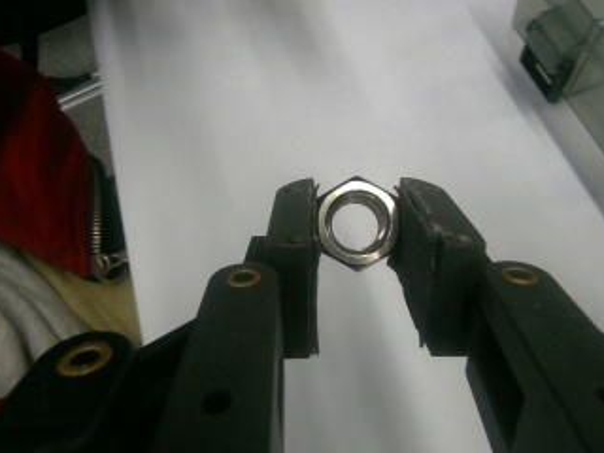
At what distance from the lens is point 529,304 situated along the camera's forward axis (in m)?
0.063

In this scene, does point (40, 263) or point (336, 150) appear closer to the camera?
point (336, 150)

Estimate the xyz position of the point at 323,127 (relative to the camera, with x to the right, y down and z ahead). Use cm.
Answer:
(1.1, -4.8, 19.8)

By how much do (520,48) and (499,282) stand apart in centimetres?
16.7

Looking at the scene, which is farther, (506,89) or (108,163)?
(108,163)

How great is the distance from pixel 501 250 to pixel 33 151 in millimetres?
238

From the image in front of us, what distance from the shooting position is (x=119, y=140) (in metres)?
0.225

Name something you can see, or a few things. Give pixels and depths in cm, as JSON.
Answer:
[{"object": "white table", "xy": [240, 114], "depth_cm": 21.2}, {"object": "steel hex nut", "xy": [359, 223], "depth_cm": 17.7}]

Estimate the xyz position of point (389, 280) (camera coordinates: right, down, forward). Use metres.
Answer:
(0.036, 0.022, 0.166)

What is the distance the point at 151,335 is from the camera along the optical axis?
0.182 meters

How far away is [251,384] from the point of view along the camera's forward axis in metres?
0.052

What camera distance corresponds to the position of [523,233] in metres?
0.159

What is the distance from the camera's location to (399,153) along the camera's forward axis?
184 mm

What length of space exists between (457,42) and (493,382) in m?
0.180

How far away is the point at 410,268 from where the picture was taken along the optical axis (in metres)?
0.086

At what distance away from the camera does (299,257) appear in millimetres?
76

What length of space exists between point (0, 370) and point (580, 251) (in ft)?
0.861

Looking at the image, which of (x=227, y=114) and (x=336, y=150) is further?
(x=227, y=114)
